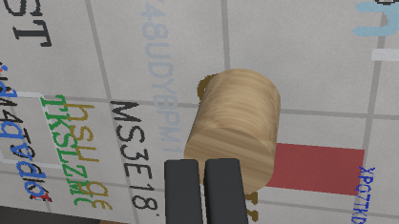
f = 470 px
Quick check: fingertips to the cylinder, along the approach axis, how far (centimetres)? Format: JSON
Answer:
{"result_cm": 1.6}
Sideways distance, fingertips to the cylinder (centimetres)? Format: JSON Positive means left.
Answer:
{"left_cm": -1.2}
